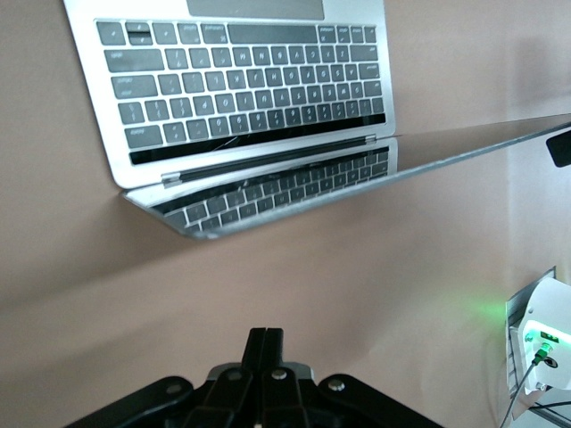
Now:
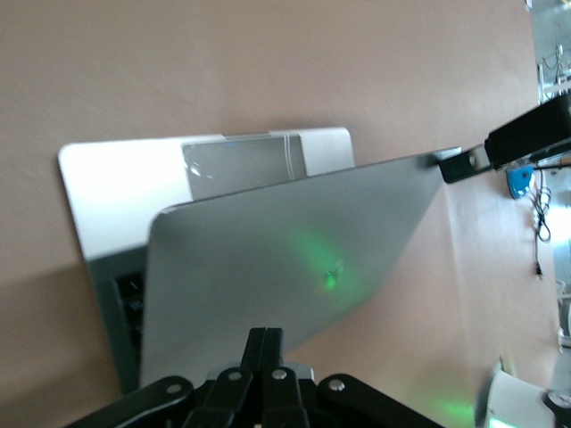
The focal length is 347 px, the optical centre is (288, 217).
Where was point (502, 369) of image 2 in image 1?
[554, 277]
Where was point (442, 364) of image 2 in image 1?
[475, 243]
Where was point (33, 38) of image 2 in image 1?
out of view
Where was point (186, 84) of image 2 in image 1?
out of view
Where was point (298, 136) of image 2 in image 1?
out of view
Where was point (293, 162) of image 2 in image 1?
out of view
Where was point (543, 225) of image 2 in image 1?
out of view
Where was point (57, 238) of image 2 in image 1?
out of view
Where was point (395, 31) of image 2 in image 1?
out of view
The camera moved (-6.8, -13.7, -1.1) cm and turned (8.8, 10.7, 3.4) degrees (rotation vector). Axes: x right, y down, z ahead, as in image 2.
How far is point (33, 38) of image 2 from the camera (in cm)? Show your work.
In image 1: out of view, so can't triangulate
Depth: about 21.8 cm
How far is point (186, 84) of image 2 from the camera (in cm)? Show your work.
In image 1: out of view, so can't triangulate
Depth: about 28.7 cm
